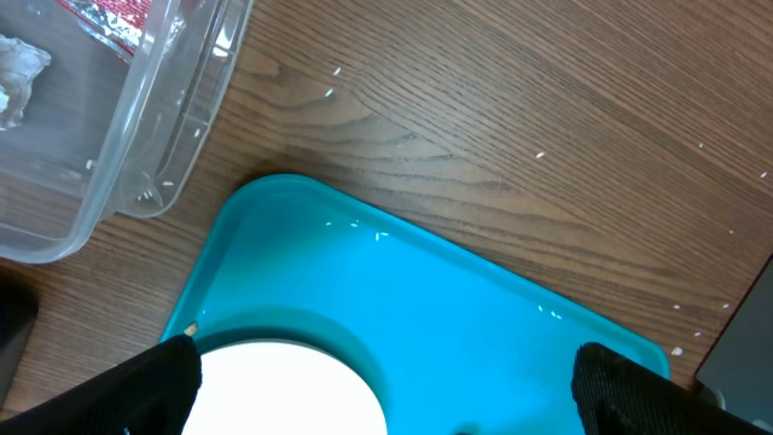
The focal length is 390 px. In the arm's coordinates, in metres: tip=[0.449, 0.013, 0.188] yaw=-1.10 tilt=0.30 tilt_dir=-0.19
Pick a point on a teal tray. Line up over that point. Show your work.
Teal tray: pixel (320, 273)
Going straight down, the gripper lands at: (335, 209)
Offset right in the image ≈ -0.011 m
Offset up in the image ≈ -0.048 m
Image right, in the arm's axes = (cos(yaw), sin(yaw)) = (cos(-1.10), sin(-1.10)) = (0.454, -0.891)
Image up, in the arm's axes = (-sin(yaw), cos(yaw)) = (0.891, 0.454)
Move = offset right · image right + offset up · image up = -0.011 · (0.454, -0.891) + (-0.048) · (0.891, 0.454) = (-0.048, -0.012) m
Target = tip + move = (0.449, 0.013) + (-0.048, -0.012) = (0.401, 0.001) m
Distance to move = √((-0.048)² + (-0.012)²) = 0.049 m
Lined up before the move (within 0.02 m)? 0.049 ≥ 0.02, so no
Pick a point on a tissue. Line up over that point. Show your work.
Tissue: pixel (25, 59)
Going straight down, the gripper lands at: (335, 209)
Offset right in the image ≈ -0.172 m
Offset up in the image ≈ 0.091 m
Image right, in the arm's axes = (cos(yaw), sin(yaw)) = (cos(-1.10), sin(-1.10)) = (0.454, -0.891)
Image up, in the arm's axes = (-sin(yaw), cos(yaw)) = (0.891, 0.454)
Move = offset right · image right + offset up · image up = -0.172 · (0.454, -0.891) + 0.091 · (0.891, 0.454) = (0.003, 0.195) m
Target = tip + move = (0.449, 0.013) + (0.003, 0.195) = (0.452, 0.208) m
Distance to move = √(0.003² + 0.195²) = 0.195 m
Lined up before the move (within 0.02 m)? 0.195 ≥ 0.02, so no
